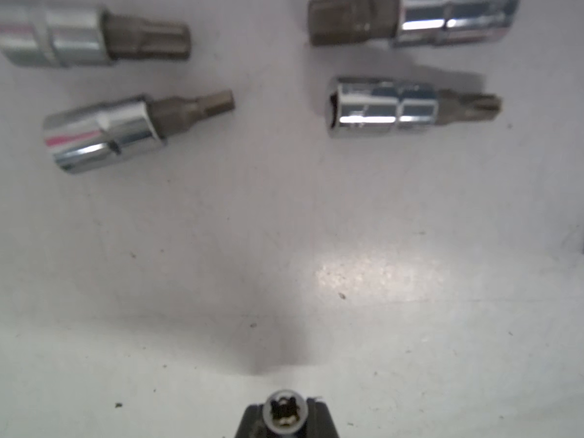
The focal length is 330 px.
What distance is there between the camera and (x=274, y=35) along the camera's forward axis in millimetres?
67

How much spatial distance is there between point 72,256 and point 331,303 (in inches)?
2.78

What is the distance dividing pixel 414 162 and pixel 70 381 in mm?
116

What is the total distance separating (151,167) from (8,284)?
51 millimetres

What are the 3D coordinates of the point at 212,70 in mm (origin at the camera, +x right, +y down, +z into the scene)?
(-16, -29, 68)

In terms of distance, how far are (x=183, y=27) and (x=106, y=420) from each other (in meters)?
0.115

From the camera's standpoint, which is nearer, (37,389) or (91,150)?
(91,150)

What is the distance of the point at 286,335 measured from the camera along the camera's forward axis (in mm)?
99

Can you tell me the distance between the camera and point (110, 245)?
0.264ft

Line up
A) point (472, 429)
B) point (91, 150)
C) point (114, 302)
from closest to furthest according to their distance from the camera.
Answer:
point (91, 150) < point (114, 302) < point (472, 429)

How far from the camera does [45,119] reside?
0.065 m

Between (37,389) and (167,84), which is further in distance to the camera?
(37,389)

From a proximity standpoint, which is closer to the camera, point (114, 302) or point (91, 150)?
point (91, 150)

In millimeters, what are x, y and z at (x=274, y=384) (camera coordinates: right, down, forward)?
(-6, 51, 107)

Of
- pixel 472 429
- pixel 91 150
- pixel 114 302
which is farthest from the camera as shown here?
pixel 472 429

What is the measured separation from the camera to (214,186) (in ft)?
0.254

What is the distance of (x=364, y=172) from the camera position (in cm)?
8.0

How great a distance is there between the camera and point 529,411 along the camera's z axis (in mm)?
126

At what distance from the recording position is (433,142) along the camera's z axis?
3.12 inches

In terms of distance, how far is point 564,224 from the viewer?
0.093 m

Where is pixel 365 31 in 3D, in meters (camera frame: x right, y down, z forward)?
(0.014, -0.034, 0.065)

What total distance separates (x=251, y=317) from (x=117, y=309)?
0.124ft

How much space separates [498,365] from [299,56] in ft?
0.368
